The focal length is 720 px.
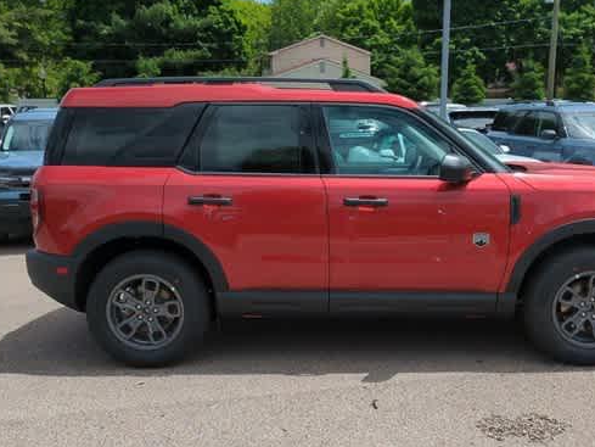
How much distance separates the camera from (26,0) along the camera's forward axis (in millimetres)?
56377

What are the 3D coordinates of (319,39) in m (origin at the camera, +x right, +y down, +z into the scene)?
(1.83, -15.26, 59.92)

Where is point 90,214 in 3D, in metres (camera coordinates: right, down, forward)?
(-1.39, -0.06, 4.87)

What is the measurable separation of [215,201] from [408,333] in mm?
1980

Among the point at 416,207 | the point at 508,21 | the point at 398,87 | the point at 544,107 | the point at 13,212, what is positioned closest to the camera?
the point at 416,207

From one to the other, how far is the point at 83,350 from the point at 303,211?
82.2 inches

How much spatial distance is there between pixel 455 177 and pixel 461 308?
0.91 m

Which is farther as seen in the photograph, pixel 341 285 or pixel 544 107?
pixel 544 107

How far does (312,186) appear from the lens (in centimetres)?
476

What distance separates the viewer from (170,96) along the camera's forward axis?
495cm

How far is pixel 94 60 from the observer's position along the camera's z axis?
4875cm

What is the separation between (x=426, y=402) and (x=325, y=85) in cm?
233

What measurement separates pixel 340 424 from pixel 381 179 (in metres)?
1.63

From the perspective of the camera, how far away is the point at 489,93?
222ft

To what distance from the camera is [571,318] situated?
4.83 m

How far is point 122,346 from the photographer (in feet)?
16.3

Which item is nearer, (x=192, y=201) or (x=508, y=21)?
(x=192, y=201)

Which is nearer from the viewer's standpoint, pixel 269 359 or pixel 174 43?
pixel 269 359

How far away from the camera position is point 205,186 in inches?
189

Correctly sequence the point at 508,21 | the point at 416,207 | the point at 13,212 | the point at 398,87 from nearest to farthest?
the point at 416,207, the point at 13,212, the point at 398,87, the point at 508,21

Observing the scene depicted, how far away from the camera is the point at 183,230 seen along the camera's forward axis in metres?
4.82

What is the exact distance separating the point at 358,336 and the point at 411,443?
6.01 feet

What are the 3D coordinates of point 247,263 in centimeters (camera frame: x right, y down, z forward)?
(-34, 27, 484)
